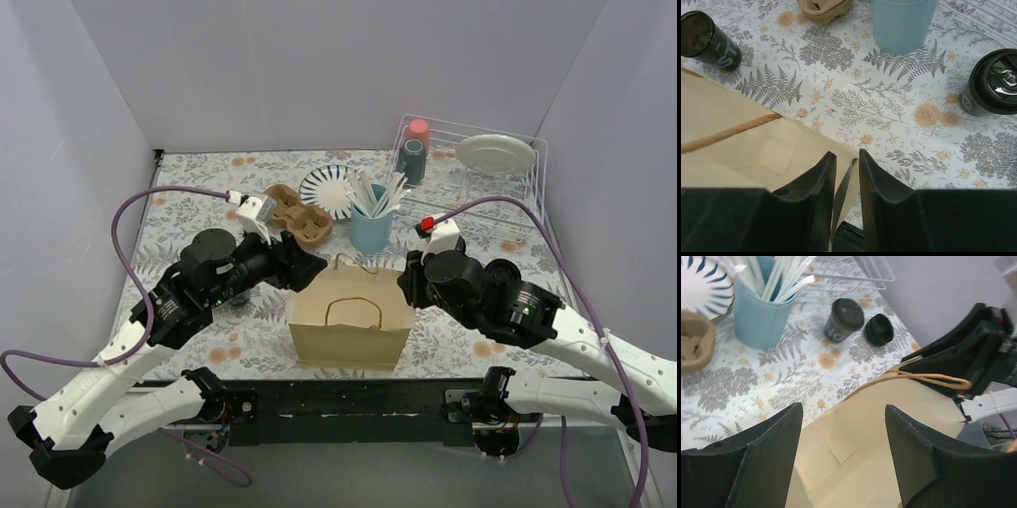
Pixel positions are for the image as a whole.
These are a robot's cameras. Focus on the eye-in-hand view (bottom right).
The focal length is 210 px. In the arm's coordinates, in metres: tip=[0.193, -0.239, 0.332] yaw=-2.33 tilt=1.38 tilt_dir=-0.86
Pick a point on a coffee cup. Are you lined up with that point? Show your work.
Coffee cup: at (843, 319)
Spot straight below the gripper: (767, 458)
Error right in the image ~ 0.098 m
Error up in the image ~ 0.299 m
Image right, in the arm's axes = (cos(yaw), sin(yaw)) = (cos(-2.33), sin(-2.33)) = (-0.688, -0.725)
Image up, in the arm's axes = (-sin(yaw), cos(yaw)) = (0.725, -0.688)
Move = error right * image right + error up * image up = 0.098 * (-0.688, -0.725) + 0.299 * (0.725, -0.688) = (0.149, -0.277) m
Target = tip + move = (0.193, -0.239) + (0.149, -0.277) = (0.342, -0.516) m
Length of the move = sqrt(0.149**2 + (-0.277)**2) = 0.315 m
Lined up (within 0.02 m)? 0.315 >= 0.02, so no
